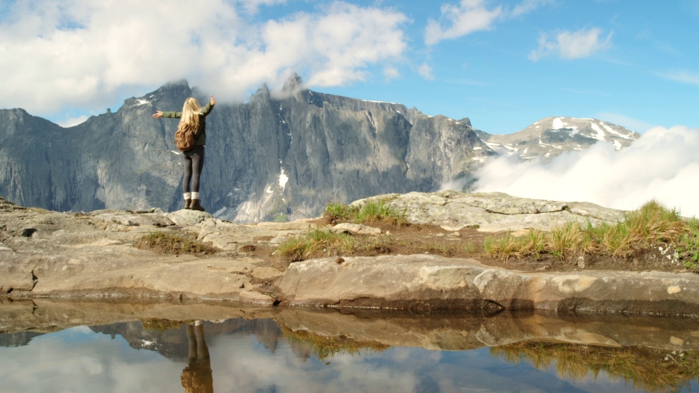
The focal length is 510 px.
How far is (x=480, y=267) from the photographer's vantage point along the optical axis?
9.69 meters

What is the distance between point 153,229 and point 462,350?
10.3 metres

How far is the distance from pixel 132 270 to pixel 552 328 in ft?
27.3

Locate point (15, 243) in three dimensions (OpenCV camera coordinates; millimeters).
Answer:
(-8047, 1143, 12058)

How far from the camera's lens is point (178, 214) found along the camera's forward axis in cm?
1626

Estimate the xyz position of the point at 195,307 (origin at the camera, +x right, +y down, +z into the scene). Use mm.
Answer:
(-2854, 2064, 9368)

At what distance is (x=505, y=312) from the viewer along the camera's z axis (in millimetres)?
8789

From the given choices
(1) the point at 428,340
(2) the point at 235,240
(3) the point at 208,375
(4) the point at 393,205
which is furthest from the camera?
(4) the point at 393,205

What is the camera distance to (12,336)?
23.7 feet

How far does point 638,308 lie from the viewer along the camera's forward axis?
8.75 meters

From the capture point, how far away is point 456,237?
44.8 ft

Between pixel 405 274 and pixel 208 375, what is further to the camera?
pixel 405 274

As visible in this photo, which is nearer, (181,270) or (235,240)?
(181,270)

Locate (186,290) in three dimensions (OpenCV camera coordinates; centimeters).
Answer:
(-328, 188, 1013)

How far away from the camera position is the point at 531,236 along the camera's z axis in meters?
11.0

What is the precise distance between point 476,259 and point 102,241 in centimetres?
942

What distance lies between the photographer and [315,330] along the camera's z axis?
769 centimetres

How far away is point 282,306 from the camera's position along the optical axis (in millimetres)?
9518

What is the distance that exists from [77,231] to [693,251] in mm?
14427

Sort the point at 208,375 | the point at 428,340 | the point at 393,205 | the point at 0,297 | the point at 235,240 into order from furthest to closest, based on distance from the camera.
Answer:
the point at 393,205, the point at 235,240, the point at 0,297, the point at 428,340, the point at 208,375

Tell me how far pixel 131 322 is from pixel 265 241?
5.71 meters

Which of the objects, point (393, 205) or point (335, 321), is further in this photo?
point (393, 205)

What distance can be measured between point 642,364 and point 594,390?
4.07ft
